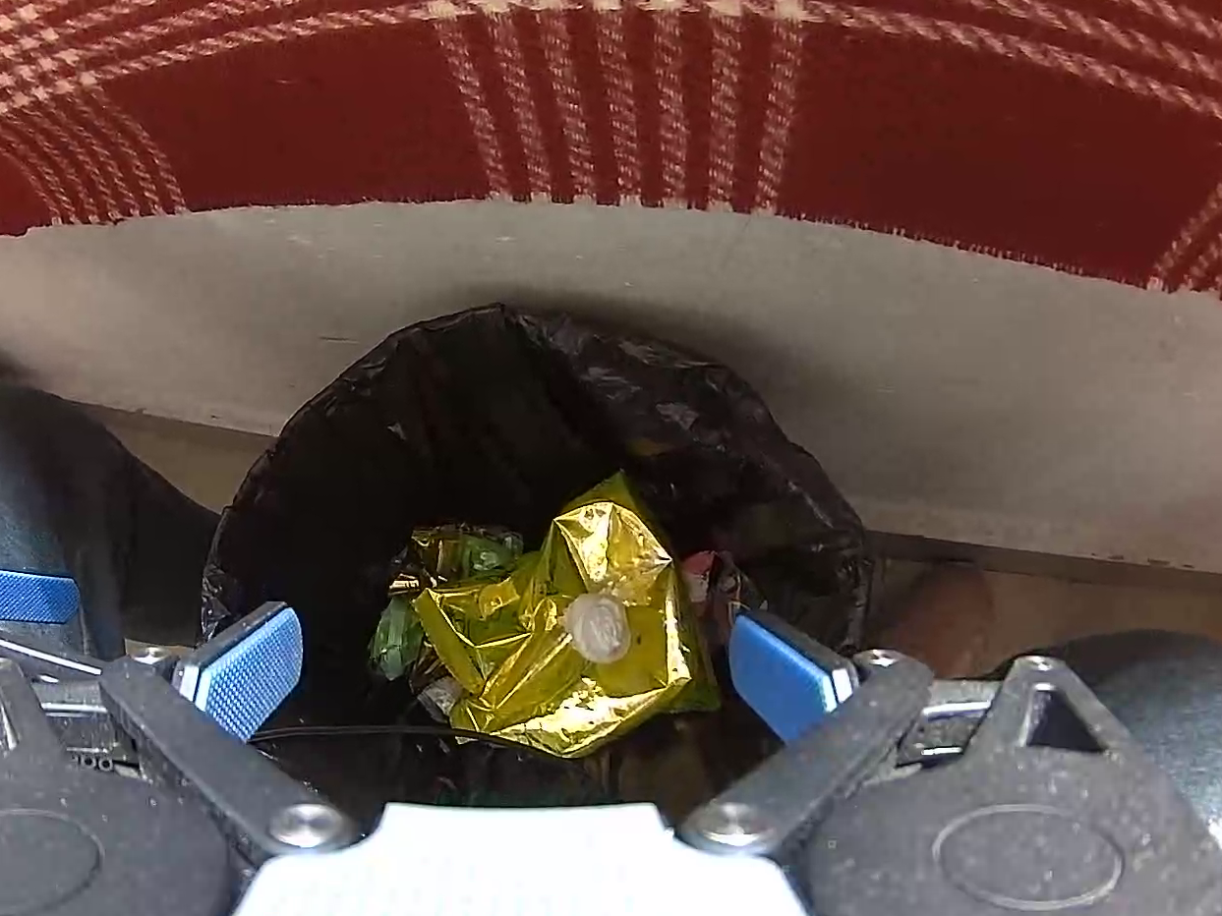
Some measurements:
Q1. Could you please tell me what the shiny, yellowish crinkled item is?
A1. A crumpled foil wrapper

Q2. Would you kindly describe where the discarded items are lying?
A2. They are lying inside a round bin lined with a black plastic bag.

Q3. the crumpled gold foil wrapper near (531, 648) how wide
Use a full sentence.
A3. The width across the crumpled gold foil wrapper near (531, 648) works out to 0.150 metres.

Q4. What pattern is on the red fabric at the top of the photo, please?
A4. Pale woven stripes crossing in a plaid pattern

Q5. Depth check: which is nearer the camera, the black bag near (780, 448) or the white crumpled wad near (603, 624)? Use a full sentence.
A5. For the black bag near (780, 448) versus the white crumpled wad near (603, 624), closer to the camera is the black bag.

